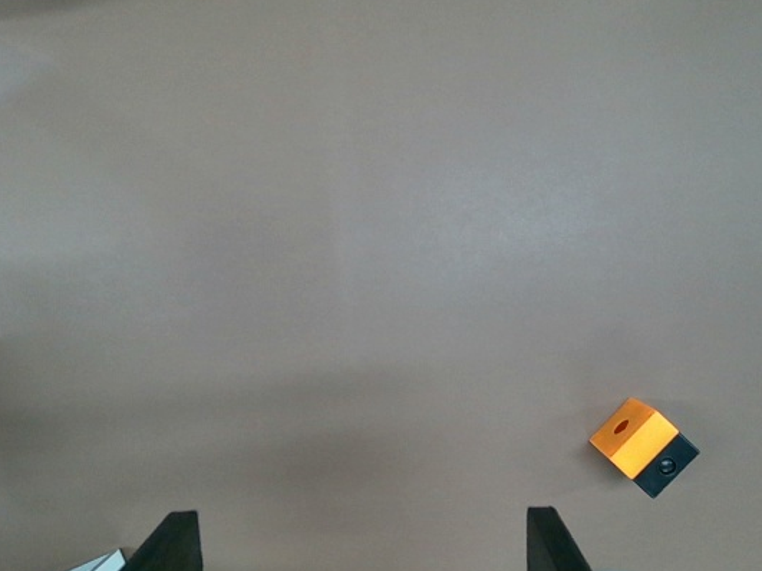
i wonder if the orange block is wider than 4.5 centimeters
A. Yes
B. No

A

